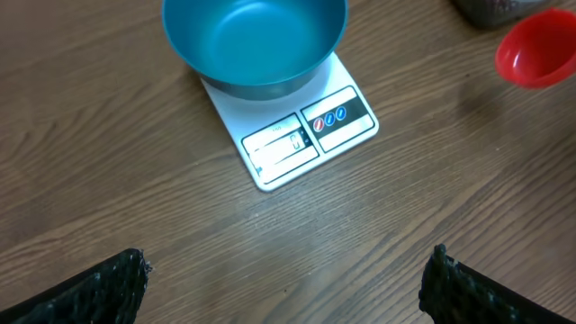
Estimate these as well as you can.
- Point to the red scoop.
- (535, 49)
